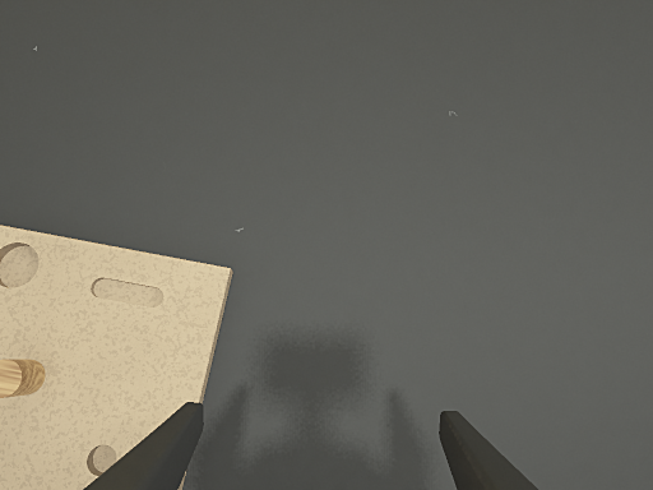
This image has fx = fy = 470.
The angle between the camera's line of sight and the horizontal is 75°.
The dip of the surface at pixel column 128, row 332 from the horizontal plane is 0°.
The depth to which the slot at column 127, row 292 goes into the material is 3 mm.
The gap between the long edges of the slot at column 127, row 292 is 9 mm.
